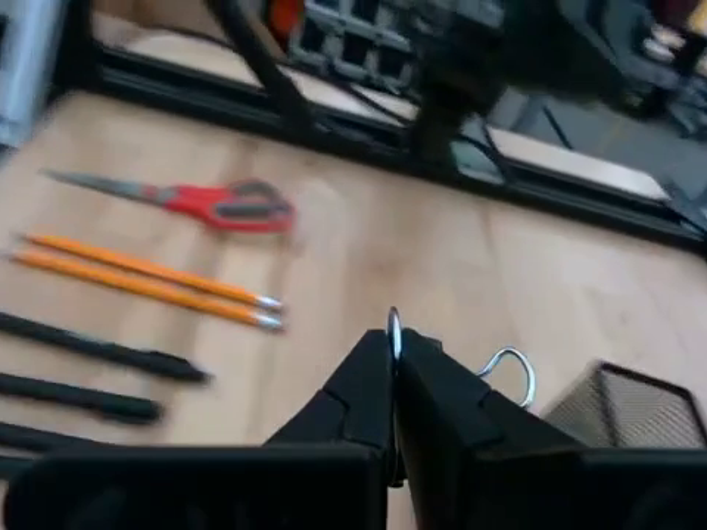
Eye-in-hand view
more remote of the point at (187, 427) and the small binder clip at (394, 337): The point at (187, 427).
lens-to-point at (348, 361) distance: 8.7 centimeters.
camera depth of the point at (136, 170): 38.5 centimeters.
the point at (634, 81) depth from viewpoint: 29.3 centimeters.
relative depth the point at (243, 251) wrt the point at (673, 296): -13.1 centimeters.
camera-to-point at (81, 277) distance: 30.1 centimeters.
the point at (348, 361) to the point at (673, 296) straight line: 52.0 centimeters.
